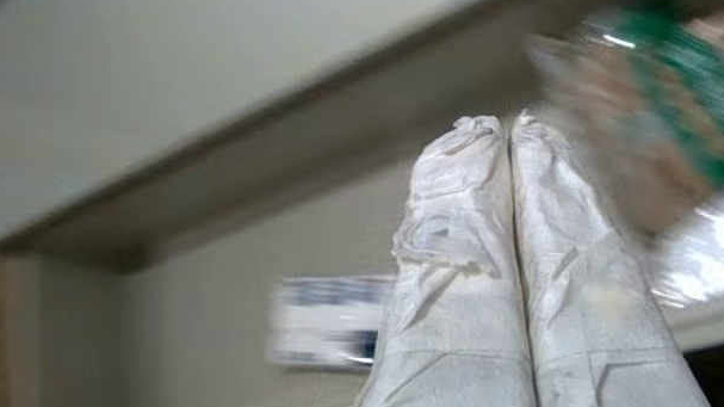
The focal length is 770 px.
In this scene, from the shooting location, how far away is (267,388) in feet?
3.000

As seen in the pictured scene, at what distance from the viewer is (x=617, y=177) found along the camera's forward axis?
64.3 centimetres

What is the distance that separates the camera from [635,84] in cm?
62.2

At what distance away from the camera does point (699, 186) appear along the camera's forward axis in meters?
0.604

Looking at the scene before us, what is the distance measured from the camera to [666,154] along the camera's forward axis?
61.2cm

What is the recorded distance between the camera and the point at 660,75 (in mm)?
610

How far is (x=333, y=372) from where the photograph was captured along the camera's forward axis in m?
0.851
